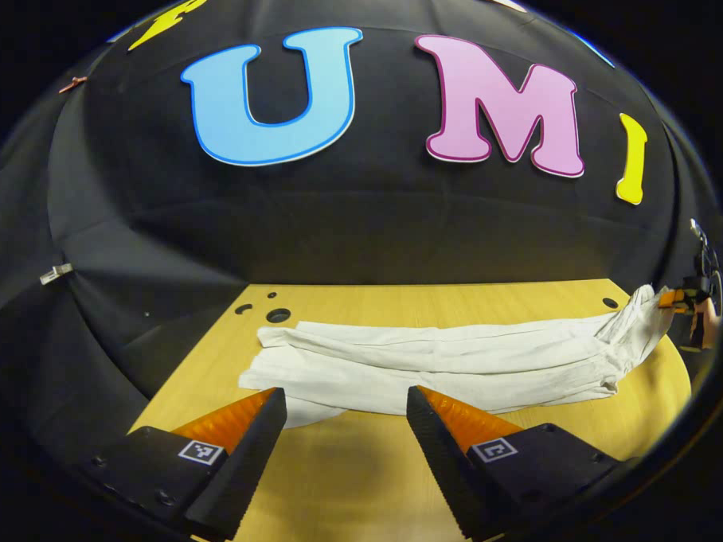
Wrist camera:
the spot at x=263, y=160/the spot at x=333, y=239 farther from lens = The spot at x=333, y=239.
the spot at x=474, y=277 farther than the spot at x=155, y=412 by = 12 inches.
depth of the trousers seen at x=441, y=364 = 14 inches.
